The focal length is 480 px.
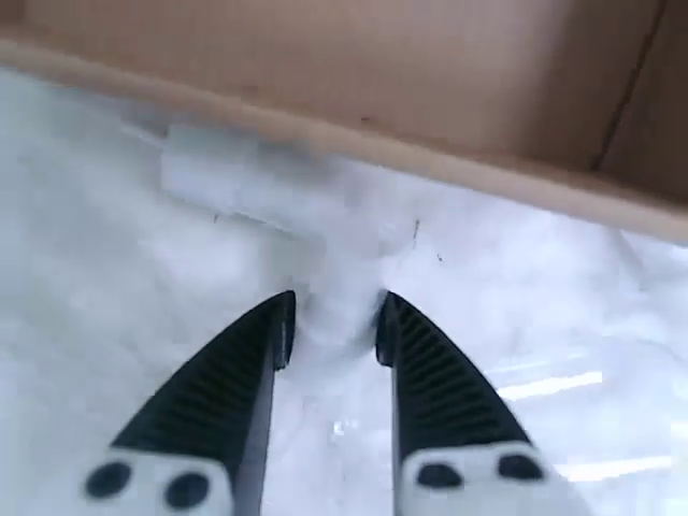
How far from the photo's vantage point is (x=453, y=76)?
4.91 inches

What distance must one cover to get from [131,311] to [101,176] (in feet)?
0.136

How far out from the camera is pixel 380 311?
13.8 centimetres

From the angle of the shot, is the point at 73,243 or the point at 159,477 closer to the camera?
the point at 159,477

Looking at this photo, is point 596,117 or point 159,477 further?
point 596,117

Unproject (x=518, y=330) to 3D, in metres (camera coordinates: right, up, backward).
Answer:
(0.048, -0.021, -0.143)

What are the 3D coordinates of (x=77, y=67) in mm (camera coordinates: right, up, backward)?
(-46, 32, -80)

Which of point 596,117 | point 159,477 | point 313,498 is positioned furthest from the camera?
point 313,498

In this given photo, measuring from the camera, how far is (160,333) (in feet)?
0.500

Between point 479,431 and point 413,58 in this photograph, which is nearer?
point 479,431

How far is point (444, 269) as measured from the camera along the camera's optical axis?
141mm

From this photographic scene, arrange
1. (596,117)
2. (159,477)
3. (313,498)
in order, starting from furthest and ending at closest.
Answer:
(313,498), (596,117), (159,477)

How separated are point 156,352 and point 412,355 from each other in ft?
0.288

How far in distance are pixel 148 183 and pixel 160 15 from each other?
4.5 centimetres

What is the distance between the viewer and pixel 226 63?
0.128 m

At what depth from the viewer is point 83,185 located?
0.142m

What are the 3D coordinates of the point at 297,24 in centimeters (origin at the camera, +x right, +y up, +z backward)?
(-1.5, 6.0, -12.5)

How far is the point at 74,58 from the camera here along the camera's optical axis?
0.263 feet

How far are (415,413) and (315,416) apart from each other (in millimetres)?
70

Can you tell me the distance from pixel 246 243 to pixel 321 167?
0.033 m

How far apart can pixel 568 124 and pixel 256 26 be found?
3.31 inches

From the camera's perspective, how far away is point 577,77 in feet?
0.400

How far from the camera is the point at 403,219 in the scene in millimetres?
136
